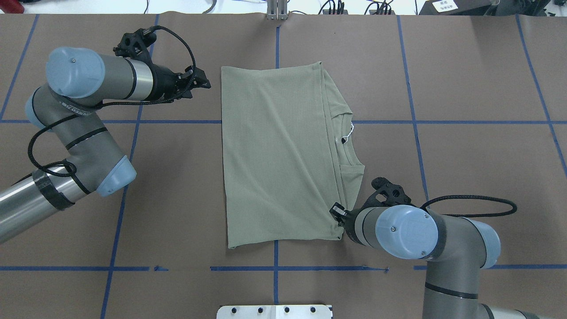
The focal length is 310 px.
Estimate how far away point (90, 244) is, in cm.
76.9
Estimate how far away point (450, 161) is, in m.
0.860
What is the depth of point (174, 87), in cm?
63.8
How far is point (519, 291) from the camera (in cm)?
74.6
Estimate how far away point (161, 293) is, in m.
0.734
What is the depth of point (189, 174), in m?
0.842
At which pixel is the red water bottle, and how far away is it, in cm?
(8, 6), 112.1 cm
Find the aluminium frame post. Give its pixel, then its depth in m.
(276, 9), 0.990 m
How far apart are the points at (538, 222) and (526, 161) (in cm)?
16.9
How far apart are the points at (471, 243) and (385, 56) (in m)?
0.685
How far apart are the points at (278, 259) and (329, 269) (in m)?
0.127
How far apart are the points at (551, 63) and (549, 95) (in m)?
0.127
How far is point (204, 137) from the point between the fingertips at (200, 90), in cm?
16.2
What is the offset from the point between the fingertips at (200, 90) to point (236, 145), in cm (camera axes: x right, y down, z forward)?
7.7, 13.2, 8.9
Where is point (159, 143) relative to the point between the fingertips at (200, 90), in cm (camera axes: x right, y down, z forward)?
-14.2, 12.8, 10.1
